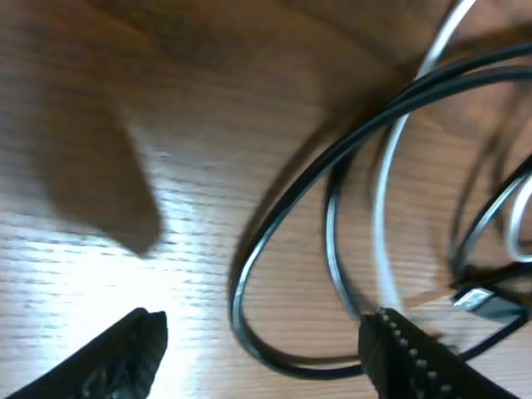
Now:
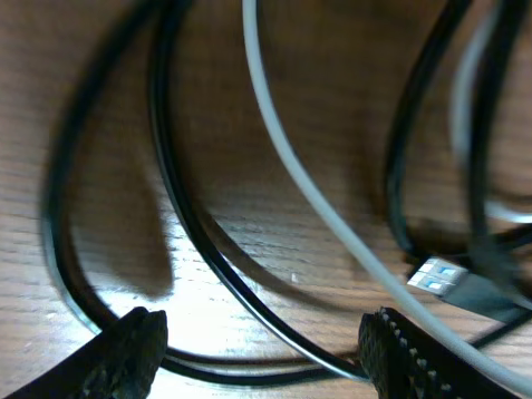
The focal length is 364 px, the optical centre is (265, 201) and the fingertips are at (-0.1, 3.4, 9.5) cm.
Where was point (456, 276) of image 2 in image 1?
[485, 298]
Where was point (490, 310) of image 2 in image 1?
[497, 317]
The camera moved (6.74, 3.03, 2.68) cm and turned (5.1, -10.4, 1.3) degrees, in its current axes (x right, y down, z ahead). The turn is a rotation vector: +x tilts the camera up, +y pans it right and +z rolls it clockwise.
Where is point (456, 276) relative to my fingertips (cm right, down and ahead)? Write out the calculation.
Same point in image 1: (485, 298)
Lens distortion: small
Without the rotation = (485, 298) rotated by (-5.1, 10.4, -1.3) degrees = (600, 344)
Shift in x = 600 − 456 = 144 px
Pixels from centre = 600 − 265 = 335 px
Depth = (focal length × move right − pixels from centre × move ahead) ÷ shift = (364 × 6.74 − 335 × 2.68) ÷ 144 = (2453.36 − 897.8) ÷ 144 = 1555.56 ÷ 144 = 10.8 cm
Right of the camera = (x − centre x) × depth ÷ focal length = (456 − 265) × 10.8 ÷ 364 = 5.7 cm
Down from the camera = (y − centre y) × depth ÷ focal length = (276 − 201) × 10.8 ÷ 364 = 2.2 cm
Offset = (right, down, depth) − fingertips = (5.7, 2.2, 10.8) − (-0.1, 3.4, 9.5) = (5.8, -1.2, 1.3) cm
Would the fingertips close on that exact spot? no
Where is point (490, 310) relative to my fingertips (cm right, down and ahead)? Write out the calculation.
Same point in image 1: (497, 317)
Lens distortion: small
Without the rotation = (497, 317) rotated by (-5.1, 10.4, -1.3) degrees = (619, 368)
Shift in x = 619 − 490 = 129 px
Pixels from centre = 619 − 265 = 354 px
Depth = (focal length × move right − pixels from centre × move ahead) ÷ shift = (364 × 6.74 − 354 × 2.68) ÷ 129 = (2453.36 − 948.72) ÷ 129 = 1504.64 ÷ 129 = 11.7 cm
Right of the camera = (x − centre x) × depth ÷ focal length = (490 − 265) × 11.7 ÷ 364 = 7.2 cm
Down from the camera = (y − centre y) × depth ÷ focal length = (310 − 201) × 11.7 ÷ 364 = 3.5 cm
Offset = (right, down, depth) − fingertips = (7.2, 3.5, 11.7) − (-0.1, 3.4, 9.5) = (7.3, 0.1, 2.2) cm
Would the fingertips close on that exact spot? no
